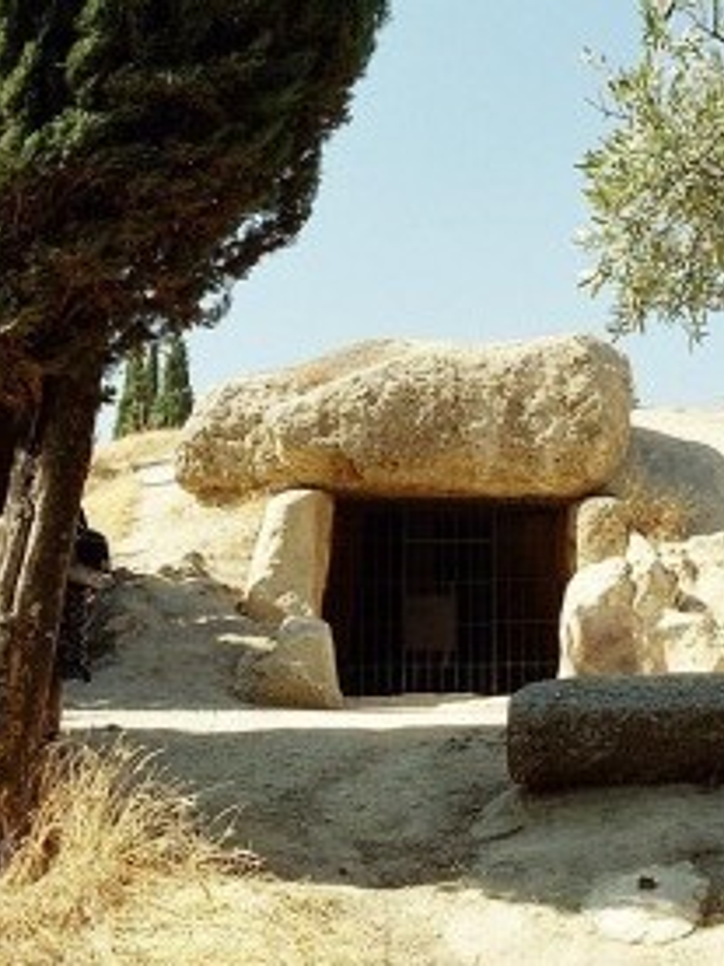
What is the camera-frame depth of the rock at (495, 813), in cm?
775.8
